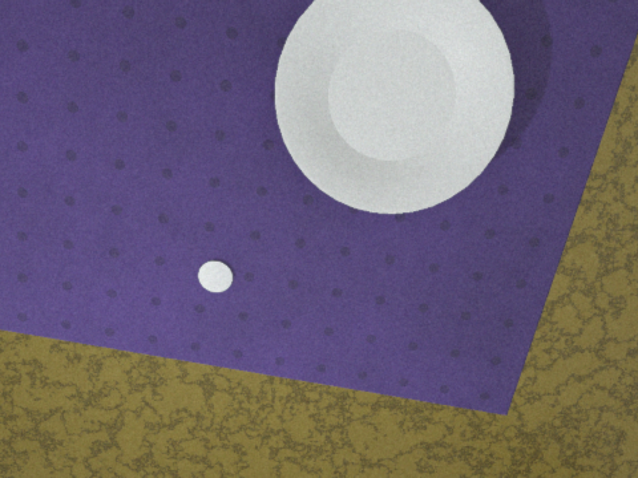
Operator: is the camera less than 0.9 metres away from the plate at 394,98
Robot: yes
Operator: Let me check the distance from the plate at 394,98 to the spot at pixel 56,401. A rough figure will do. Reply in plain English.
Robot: distance from the plate at 394,98 to the spot at pixel 56,401 is roughly 1.46 metres
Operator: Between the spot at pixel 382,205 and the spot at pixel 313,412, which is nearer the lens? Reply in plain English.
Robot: Between the spot at pixel 382,205 and the spot at pixel 313,412, the nearer to the camera turns out to be the spot at pixel 382,205.
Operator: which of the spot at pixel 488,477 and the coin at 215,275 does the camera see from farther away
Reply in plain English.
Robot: Between the spot at pixel 488,477 and the coin at 215,275, the more distant from the lens is the spot at pixel 488,477.
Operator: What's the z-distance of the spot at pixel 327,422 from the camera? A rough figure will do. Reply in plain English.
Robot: The spot at pixel 327,422 is at a depth of 1.46 metres.
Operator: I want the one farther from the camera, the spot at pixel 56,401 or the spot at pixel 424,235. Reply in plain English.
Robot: Between the spot at pixel 424,235 and the spot at pixel 56,401, the one that lies farther from the camera is the spot at pixel 56,401.
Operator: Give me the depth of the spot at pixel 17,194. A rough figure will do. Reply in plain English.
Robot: From where the picture was taken, the spot at pixel 17,194 is about 0.40 metres away.
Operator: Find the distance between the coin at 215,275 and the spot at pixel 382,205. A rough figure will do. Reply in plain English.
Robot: From the coin at 215,275 to the spot at pixel 382,205 it is 0.14 metres.
